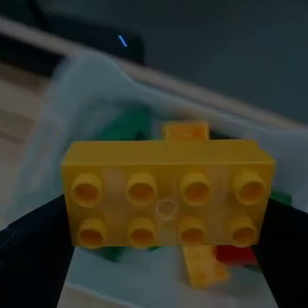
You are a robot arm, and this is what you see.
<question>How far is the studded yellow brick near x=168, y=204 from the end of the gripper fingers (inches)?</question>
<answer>~1.0 inches.</answer>
